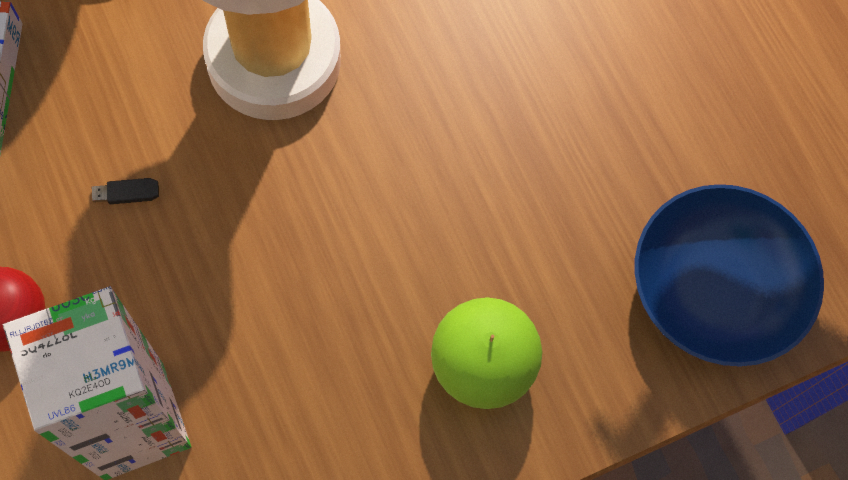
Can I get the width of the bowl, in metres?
Around 0.142 metres across.
